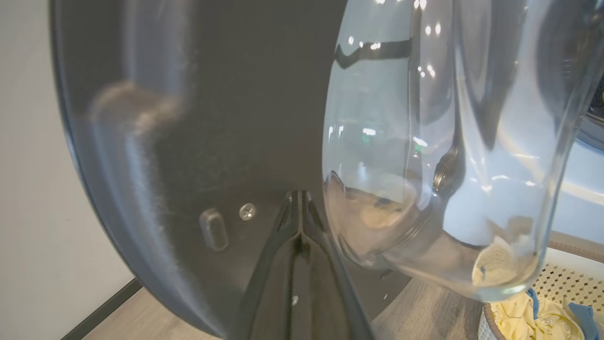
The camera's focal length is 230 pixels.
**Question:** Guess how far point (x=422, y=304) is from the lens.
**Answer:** 505mm

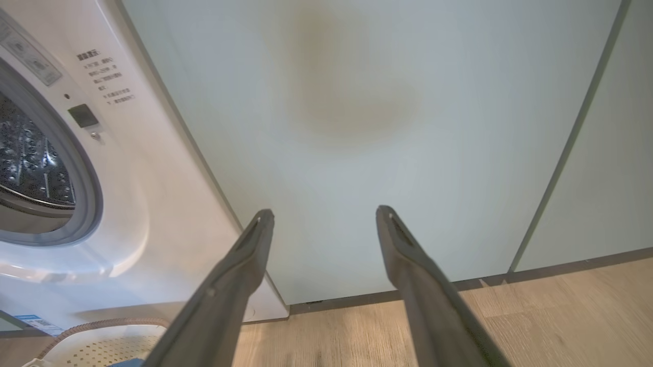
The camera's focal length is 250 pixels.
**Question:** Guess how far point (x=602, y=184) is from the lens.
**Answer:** 330mm

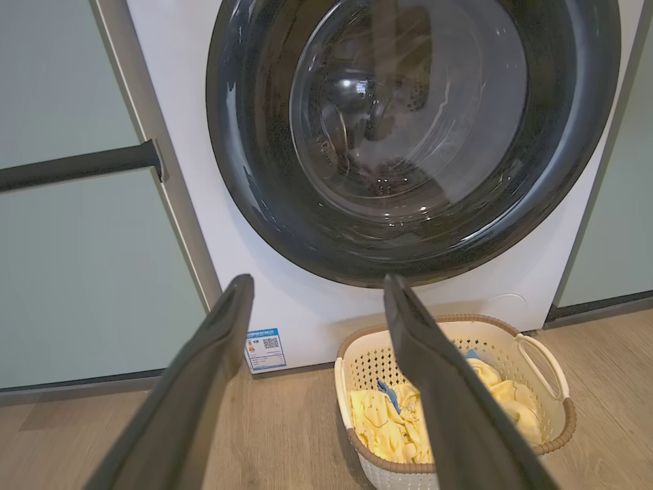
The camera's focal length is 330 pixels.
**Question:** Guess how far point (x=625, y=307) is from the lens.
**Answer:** 723mm

